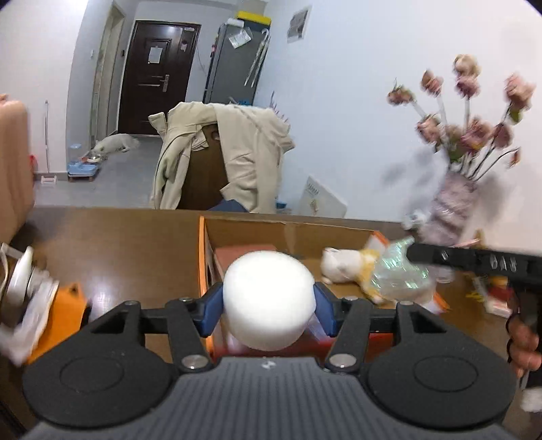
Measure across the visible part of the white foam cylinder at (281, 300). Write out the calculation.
True span: about 4.9 cm
Edges: (223, 302), (314, 299)
Span in the image = sqrt((314 - 223)^2 + (302 - 299)^2) = 91 px
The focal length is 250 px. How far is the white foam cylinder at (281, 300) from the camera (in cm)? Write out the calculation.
Distance from the camera = focal length * true span / span in the image = 250 * 4.9 / 91 = 13.5 cm
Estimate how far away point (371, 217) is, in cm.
107.0
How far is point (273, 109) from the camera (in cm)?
215.0
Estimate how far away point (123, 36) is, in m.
2.624
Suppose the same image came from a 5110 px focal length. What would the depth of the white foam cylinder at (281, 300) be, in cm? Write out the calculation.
Distance from the camera = focal length * true span / span in the image = 5110 * 4.9 / 91 = 275.2 cm
